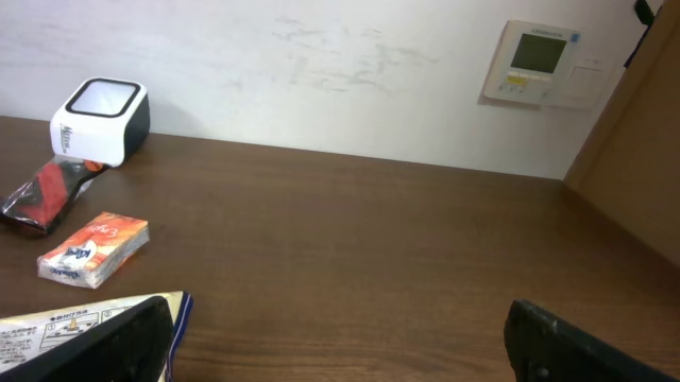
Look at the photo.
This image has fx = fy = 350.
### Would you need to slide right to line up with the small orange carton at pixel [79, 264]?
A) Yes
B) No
B)

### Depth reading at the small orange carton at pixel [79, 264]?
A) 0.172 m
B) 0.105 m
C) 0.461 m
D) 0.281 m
D)

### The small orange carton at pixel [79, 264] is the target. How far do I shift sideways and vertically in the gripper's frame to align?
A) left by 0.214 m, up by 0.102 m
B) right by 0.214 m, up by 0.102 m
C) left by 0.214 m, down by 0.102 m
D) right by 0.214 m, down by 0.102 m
C)

